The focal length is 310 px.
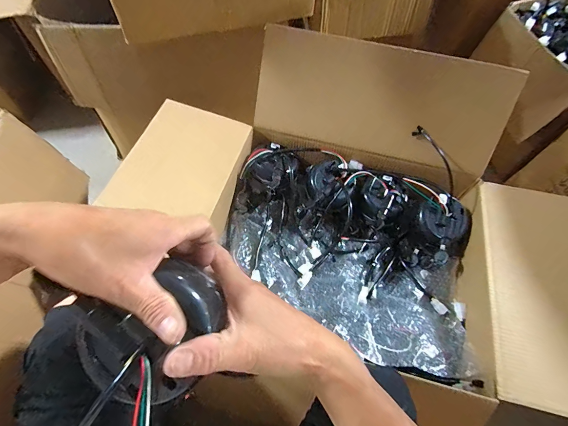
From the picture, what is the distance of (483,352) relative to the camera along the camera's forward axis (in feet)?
1.685

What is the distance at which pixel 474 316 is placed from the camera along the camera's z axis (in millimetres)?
566

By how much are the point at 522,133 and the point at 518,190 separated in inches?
18.76

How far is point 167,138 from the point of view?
0.649 m

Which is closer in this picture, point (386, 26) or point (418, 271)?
point (418, 271)

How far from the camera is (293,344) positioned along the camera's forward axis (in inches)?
9.85

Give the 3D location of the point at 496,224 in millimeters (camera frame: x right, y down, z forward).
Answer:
(423, 23, 615)

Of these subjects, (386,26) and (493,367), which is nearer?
(493,367)

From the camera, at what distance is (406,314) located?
59.0 centimetres

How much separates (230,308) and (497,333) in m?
0.481

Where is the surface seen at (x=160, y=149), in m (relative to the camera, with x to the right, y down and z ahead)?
(-0.256, -0.132, 0.639)

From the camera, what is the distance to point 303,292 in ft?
2.018

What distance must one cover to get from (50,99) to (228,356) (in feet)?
4.612

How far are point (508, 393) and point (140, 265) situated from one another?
547 mm

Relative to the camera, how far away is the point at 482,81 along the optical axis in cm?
59.4

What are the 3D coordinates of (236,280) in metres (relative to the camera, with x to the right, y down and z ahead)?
(-0.042, 0.060, 0.275)

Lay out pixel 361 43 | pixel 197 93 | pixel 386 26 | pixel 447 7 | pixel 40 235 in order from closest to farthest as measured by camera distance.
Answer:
pixel 40 235, pixel 361 43, pixel 197 93, pixel 386 26, pixel 447 7

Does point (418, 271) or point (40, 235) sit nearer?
point (40, 235)

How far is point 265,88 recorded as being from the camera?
663mm

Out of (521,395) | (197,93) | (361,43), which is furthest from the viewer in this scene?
(197,93)

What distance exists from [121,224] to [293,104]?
530 millimetres

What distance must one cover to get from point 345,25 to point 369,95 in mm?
640

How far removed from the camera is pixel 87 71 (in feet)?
2.642
